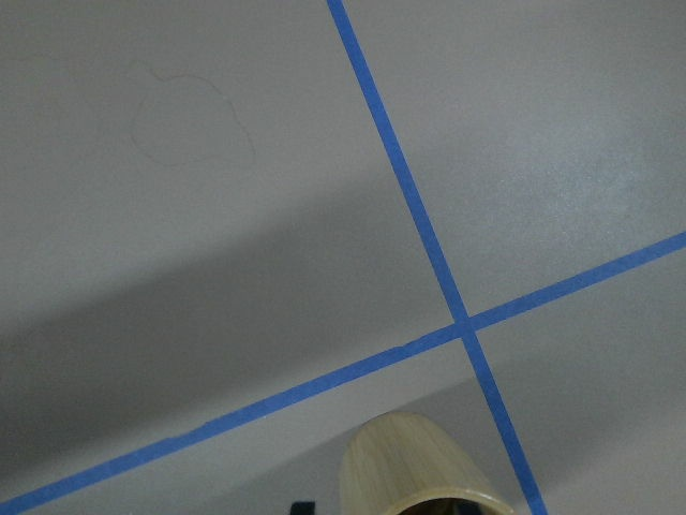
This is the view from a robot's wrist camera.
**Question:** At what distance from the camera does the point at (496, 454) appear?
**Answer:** 12.6 inches

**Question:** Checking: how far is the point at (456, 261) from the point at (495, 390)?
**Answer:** 3.4 inches

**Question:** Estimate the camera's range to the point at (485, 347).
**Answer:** 12.8 inches

